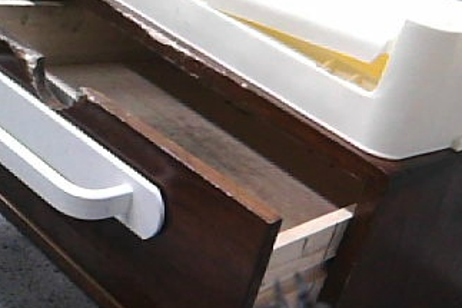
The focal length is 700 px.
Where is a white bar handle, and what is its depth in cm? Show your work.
Pixel: (79, 178)
Endpoints: (17, 175), (60, 116)
Apparent size = sqrt((60 - 17)^2 + (175 - 116)^2) = 73 px
Real size ≈ 3.9 cm
Depth = focal length * real size / apparent size = 700 * 3.9 / 73 = 37.4 cm
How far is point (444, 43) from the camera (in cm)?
35.3
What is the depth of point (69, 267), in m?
0.469
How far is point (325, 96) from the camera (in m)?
0.384
